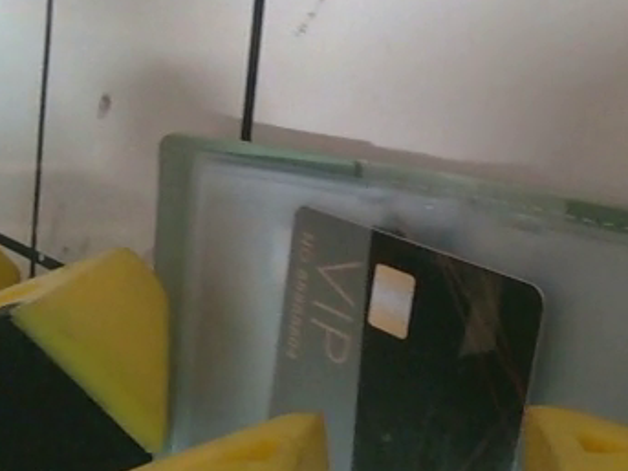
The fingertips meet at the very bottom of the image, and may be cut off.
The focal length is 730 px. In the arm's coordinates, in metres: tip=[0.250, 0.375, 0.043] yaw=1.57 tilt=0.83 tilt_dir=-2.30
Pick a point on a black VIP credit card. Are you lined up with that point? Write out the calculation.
Black VIP credit card: at (411, 339)
Where the gripper would land if lowered vertically: (516, 412)
Error right in the picture ≈ -0.019 m
Error up in the picture ≈ 0.010 m
Picture right, in the arm's axes = (cos(yaw), sin(yaw)) = (cos(1.57), sin(1.57)) = (0.001, 1.000)
Picture up, in the arm's axes = (-sin(yaw), cos(yaw)) = (-1.000, 0.001)
Move = error right * picture right + error up * picture up = -0.019 * (0.001, 1.000) + 0.010 * (-1.000, 0.001) = (-0.010, -0.019) m
Goal = tip + move = (0.250, 0.375) + (-0.010, -0.019) = (0.240, 0.356) m
Distance to move = sqrt((-0.010)^2 + (-0.019)^2) = 0.021 m
Lined up (within 0.02 m)? 0.021 >= 0.02, so no
